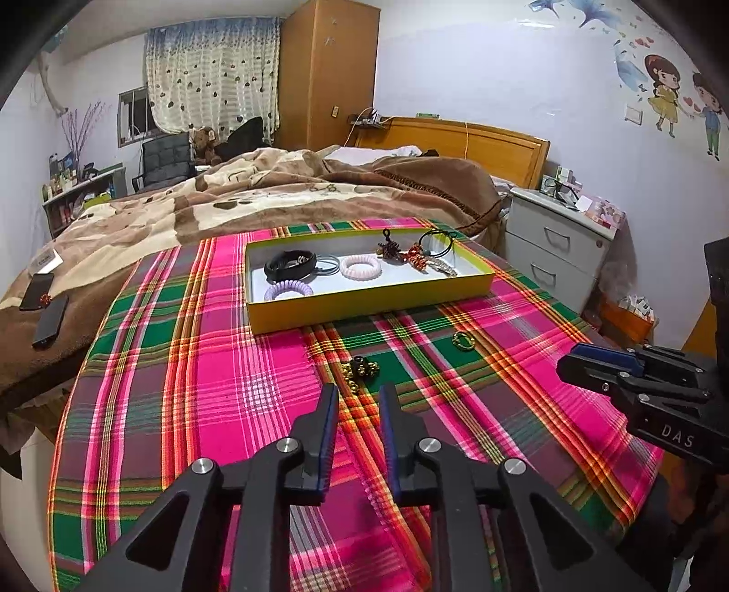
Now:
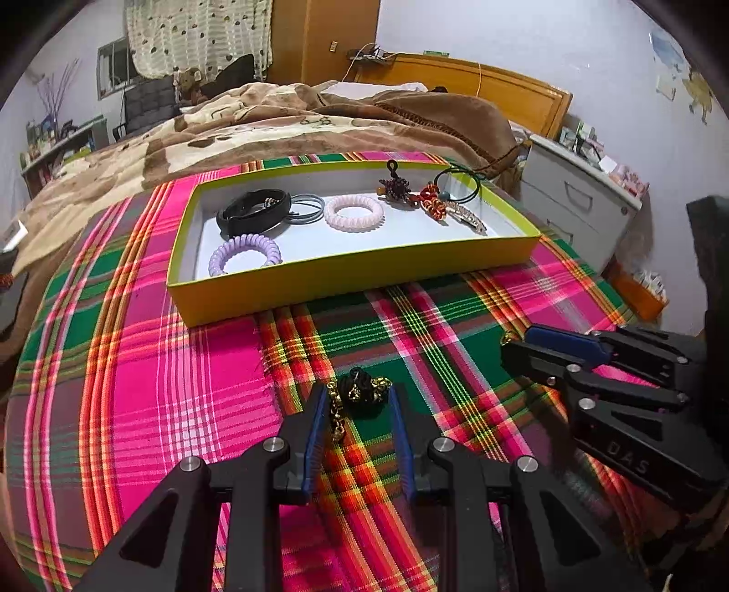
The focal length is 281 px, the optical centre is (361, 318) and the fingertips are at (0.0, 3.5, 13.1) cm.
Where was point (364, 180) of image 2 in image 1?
[367, 244]
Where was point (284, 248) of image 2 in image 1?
[315, 289]
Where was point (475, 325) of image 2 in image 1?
[443, 334]
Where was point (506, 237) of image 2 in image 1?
[466, 276]
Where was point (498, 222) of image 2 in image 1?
[466, 268]
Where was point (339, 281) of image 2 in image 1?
[352, 307]
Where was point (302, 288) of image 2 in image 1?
[330, 311]
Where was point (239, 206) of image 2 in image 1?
[279, 262]
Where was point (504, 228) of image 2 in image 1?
[469, 271]
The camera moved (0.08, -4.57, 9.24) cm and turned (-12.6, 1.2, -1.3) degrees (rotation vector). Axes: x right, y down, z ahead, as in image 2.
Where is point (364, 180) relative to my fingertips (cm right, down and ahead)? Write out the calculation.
Match in image 1: (367, 244)
Lens distortion: small
Corrected for the turn = (367, 244) rotated by (12.6, -1.2, 1.3) degrees = (364, 173)
Parallax in y = 173 - 180 = -7 px, too small to triangulate
Depth by eye ~ 26.7 cm
Right of the camera ~ 0.3 cm
Down from the camera ~ -14.4 cm
Offset = (right, down, depth) - fingertips = (0.3, -14.4, 26.7) - (0.0, 3.5, 13.1) = (0.3, -17.9, 13.6) cm
Is that point where the fingertips would close? no
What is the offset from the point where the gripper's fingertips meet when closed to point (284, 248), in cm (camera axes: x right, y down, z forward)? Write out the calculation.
Match in image 1: (315, 289)
Lens distortion: too large to triangulate
Depth by eye ~ 19.7 cm
Right of the camera ~ -5.7 cm
Down from the camera ~ -5.1 cm
Offset = (right, down, depth) - fingertips = (-5.7, -5.1, 19.7) - (0.0, 3.5, 13.1) = (-5.7, -8.6, 6.6) cm
Is that point where the fingertips would close? no
